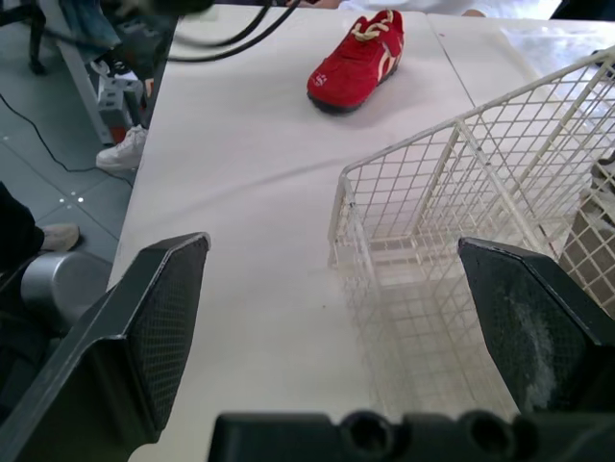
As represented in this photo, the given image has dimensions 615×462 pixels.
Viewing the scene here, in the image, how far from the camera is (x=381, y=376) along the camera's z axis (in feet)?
0.80

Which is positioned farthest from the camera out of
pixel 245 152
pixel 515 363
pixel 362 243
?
pixel 245 152

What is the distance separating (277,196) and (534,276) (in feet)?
0.93

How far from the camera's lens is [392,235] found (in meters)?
0.31

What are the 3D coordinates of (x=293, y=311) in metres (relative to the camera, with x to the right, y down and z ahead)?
(-0.011, 0.058, 0.271)

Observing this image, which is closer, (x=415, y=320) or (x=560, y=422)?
(x=560, y=422)

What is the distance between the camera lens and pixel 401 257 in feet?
0.99

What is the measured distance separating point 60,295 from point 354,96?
0.40 m

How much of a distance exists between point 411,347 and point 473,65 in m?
0.41

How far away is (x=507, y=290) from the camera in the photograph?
0.254 feet

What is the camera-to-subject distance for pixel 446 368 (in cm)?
24.5

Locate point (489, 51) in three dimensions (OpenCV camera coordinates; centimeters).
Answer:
(25.0, -24.7, 51.6)

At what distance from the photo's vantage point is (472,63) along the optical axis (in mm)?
494

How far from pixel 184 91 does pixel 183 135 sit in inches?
3.06

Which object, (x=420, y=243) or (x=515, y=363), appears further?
(x=420, y=243)

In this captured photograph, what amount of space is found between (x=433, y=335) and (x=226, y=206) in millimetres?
198

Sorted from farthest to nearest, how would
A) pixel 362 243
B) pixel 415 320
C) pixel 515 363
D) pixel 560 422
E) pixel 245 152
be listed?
pixel 245 152
pixel 415 320
pixel 362 243
pixel 515 363
pixel 560 422

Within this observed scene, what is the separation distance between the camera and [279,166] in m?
0.36

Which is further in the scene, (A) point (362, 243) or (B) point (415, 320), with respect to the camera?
(B) point (415, 320)

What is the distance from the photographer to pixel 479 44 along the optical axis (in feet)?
1.73

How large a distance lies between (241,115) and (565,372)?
39.9 centimetres

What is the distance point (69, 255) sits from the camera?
0.44 m

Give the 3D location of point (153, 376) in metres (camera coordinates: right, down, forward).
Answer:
(-0.027, 0.026, 0.066)
